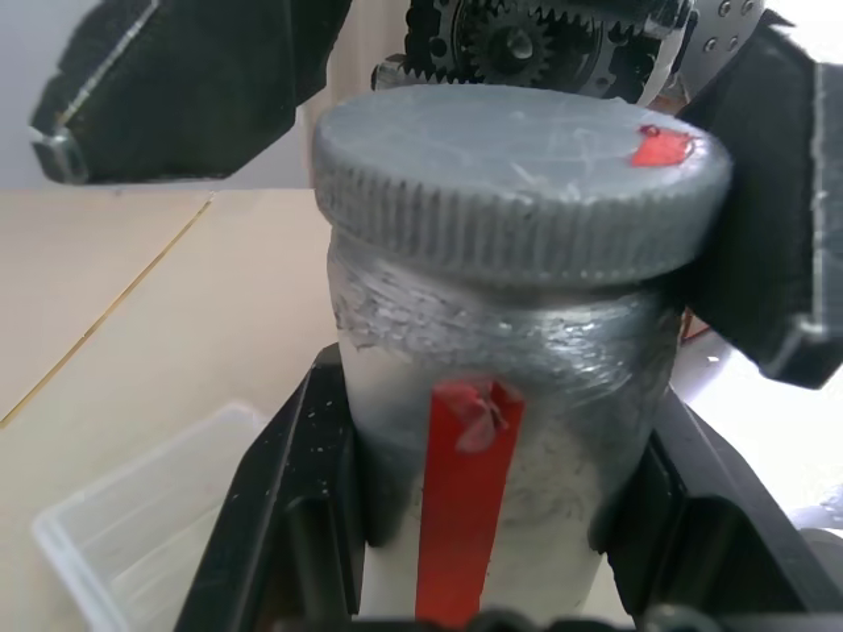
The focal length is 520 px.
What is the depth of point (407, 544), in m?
0.071
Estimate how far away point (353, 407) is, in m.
0.067
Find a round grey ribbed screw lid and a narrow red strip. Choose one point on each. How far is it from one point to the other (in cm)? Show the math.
Round grey ribbed screw lid: at (484, 220), depth ≈ 5.0 cm
Narrow red strip: at (455, 560), depth ≈ 6.8 cm
Difference across the image ≈ 4.1 cm
Depth difference = 6.8 - 5.0 = 1.8 cm
Distance = √(difference across the image² + depth difference²) = √(4.1² + 1.8²) = 4.5 cm
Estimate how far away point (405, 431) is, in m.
0.061
